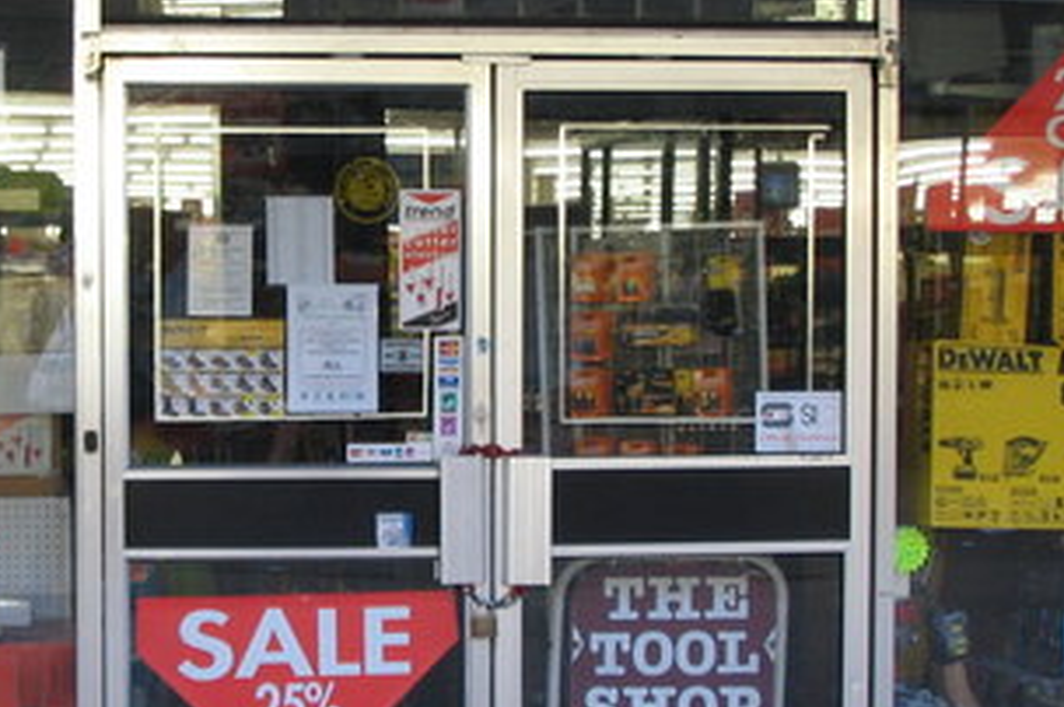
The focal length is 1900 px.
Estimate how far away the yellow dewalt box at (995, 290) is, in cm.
507.4
